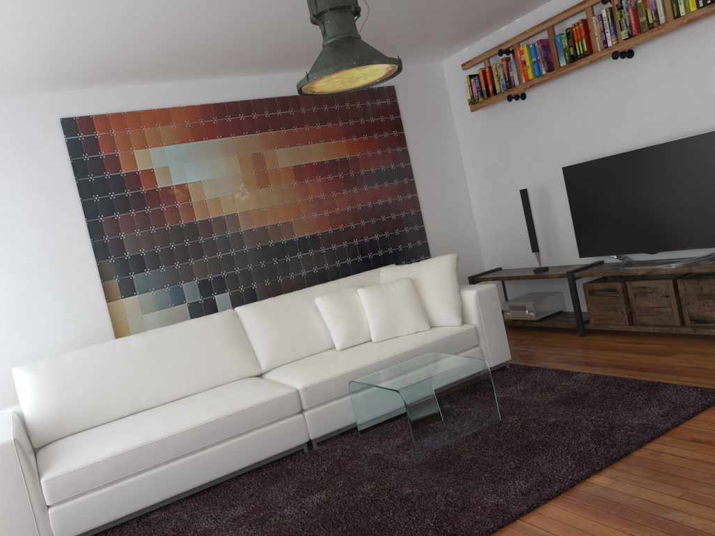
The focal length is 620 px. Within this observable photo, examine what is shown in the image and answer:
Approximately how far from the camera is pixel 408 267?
4.43 m

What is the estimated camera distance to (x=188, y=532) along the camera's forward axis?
276 cm

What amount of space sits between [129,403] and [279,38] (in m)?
2.50

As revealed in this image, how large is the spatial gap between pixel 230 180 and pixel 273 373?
1663 millimetres

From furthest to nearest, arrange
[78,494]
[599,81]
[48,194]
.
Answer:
[599,81] → [48,194] → [78,494]

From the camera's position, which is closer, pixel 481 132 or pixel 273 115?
pixel 273 115

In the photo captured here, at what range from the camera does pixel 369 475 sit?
9.65 ft

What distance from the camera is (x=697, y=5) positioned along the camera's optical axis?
361 cm

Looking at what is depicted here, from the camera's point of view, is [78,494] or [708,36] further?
[708,36]

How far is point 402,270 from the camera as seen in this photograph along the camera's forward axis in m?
4.41

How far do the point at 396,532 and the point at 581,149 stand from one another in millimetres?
3422

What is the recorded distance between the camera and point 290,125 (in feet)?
16.5

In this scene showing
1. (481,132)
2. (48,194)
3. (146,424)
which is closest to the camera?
(146,424)

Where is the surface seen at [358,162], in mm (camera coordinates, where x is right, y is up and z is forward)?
(9, 907, 5329)

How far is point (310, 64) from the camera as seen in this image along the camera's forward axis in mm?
4939

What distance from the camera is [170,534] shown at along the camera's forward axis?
9.11 ft

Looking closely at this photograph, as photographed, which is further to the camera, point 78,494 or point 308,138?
point 308,138

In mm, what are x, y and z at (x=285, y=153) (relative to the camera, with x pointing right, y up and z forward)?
(-578, 925, 5003)

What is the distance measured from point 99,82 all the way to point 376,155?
227 cm

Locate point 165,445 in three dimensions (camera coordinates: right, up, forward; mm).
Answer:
(-944, -877, 3062)

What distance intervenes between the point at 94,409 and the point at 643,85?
4002mm

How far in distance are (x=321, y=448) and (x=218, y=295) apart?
1.70m

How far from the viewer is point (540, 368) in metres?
4.02
